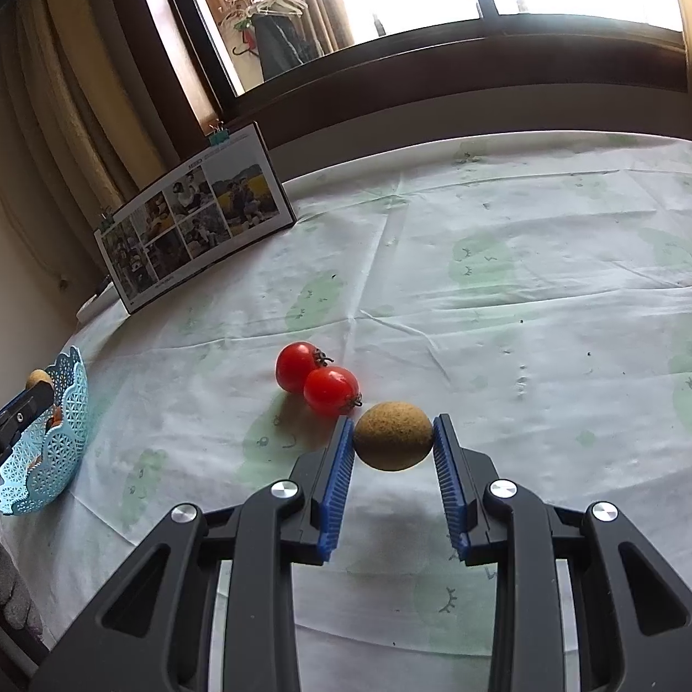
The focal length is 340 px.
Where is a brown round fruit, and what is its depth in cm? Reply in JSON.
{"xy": [395, 433], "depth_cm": 11.2}
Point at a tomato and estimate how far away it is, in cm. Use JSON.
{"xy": [296, 359], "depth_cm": 18.0}
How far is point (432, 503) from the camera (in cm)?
12.7
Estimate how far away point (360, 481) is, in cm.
14.3
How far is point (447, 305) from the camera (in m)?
0.205
